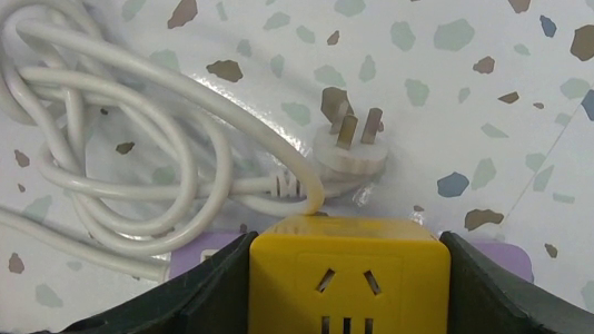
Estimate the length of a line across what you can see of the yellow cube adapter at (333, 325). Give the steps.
Real size ≈ 5.3 cm
Edges: (249, 322), (445, 330)
Size in pixels = √((445 − 249)² + (330 − 322)²) = 196 px
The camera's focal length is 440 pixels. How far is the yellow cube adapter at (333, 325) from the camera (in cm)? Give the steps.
Depth = focal length × real size / size in pixels = 440 × 5.3 / 196 = 11.9 cm
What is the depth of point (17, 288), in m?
0.229
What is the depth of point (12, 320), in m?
0.228
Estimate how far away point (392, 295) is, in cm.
11.8
